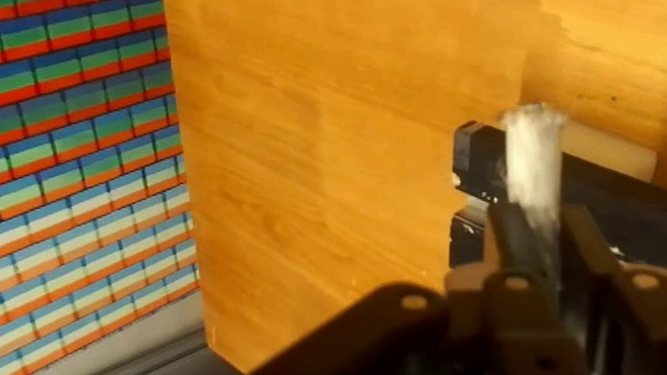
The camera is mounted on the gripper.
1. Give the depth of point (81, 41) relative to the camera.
78.3cm.
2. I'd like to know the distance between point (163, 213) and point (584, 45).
72.2cm.
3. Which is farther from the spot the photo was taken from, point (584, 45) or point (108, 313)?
Point (108, 313).
